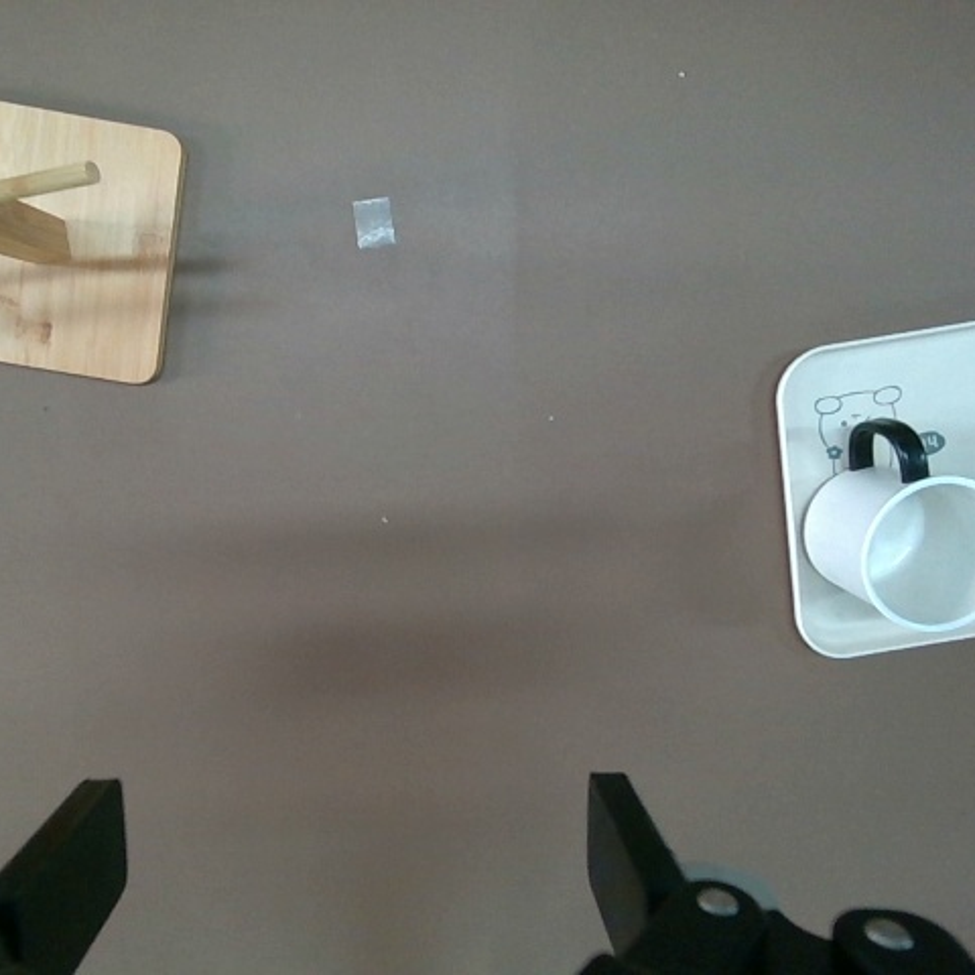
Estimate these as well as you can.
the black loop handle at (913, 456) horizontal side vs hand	Right
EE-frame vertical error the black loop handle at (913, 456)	0.059 meters up
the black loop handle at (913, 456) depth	0.464 meters
